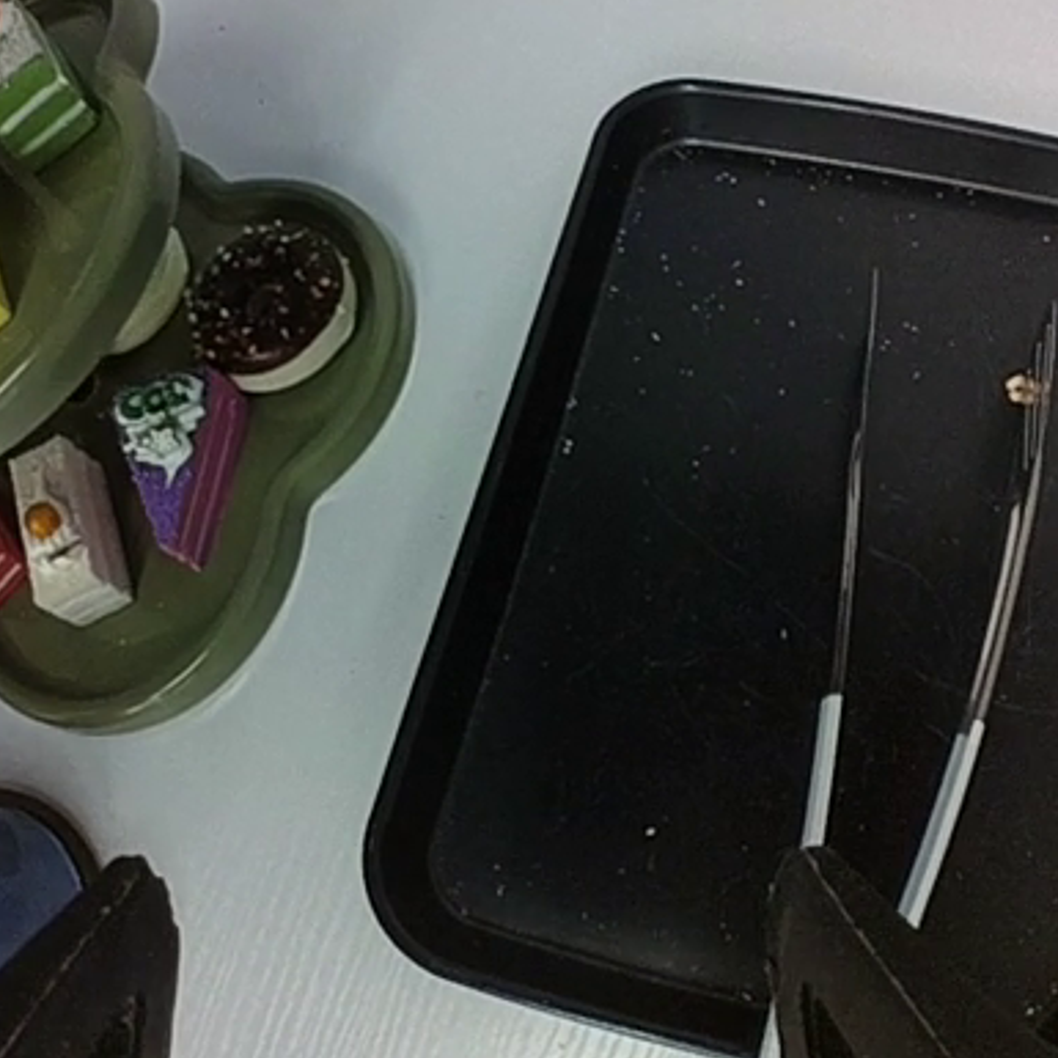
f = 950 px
A person stands in front of the camera, facing it. Which of their hands, right or left, is farther from the chocolate doughnut at pixel (270, 300)?

left

Which half of the photo could you skip when looking for the chocolate doughnut at pixel (270, 300), right or left?

right

